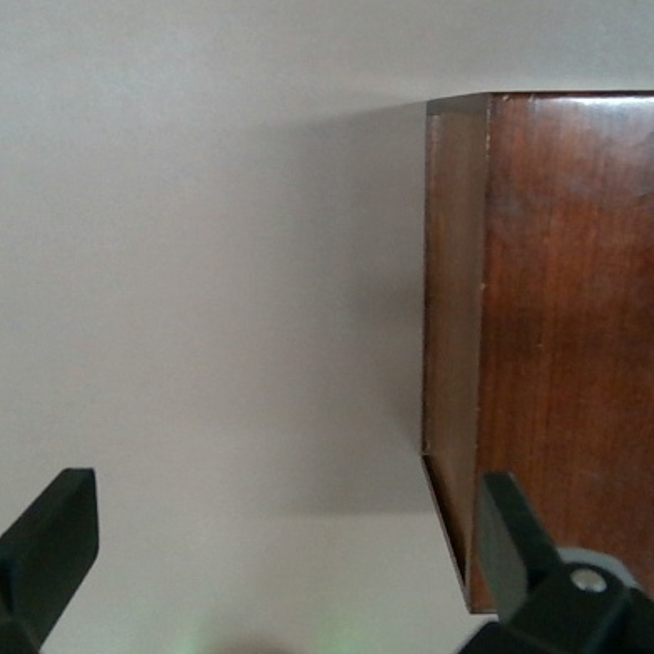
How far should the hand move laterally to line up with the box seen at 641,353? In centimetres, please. right: 20.5 centimetres
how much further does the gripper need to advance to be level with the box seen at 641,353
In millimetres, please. 238 millimetres
